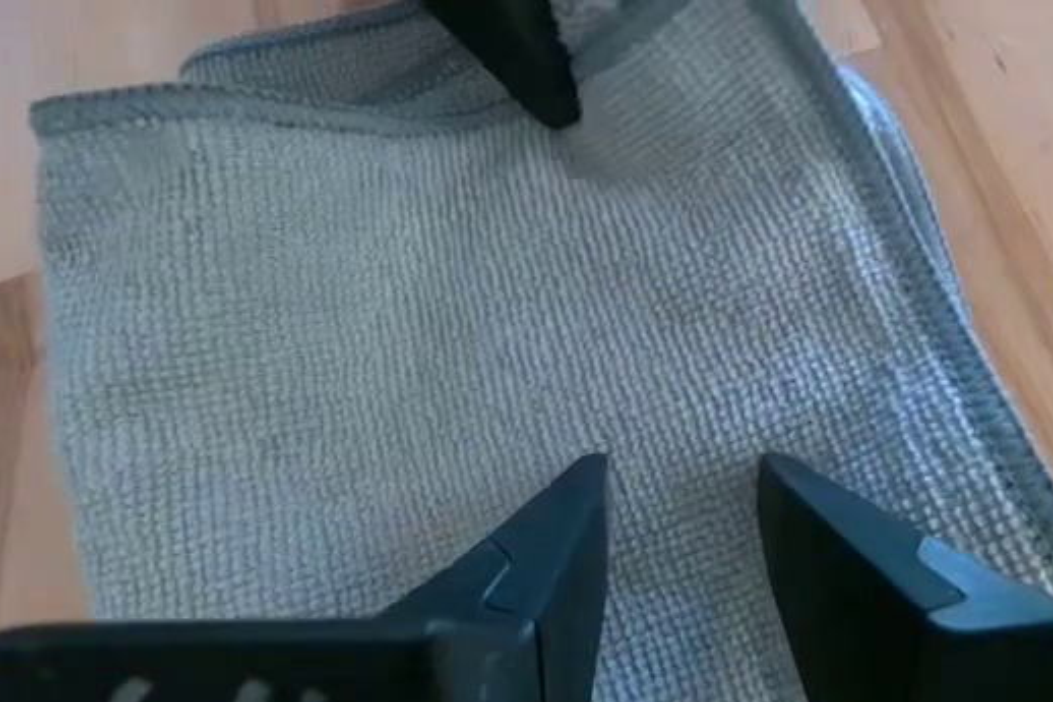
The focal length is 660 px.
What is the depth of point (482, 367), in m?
0.129
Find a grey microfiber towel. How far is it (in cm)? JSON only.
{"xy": [401, 296], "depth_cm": 13.5}
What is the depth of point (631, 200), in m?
0.134
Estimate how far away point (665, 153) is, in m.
0.136
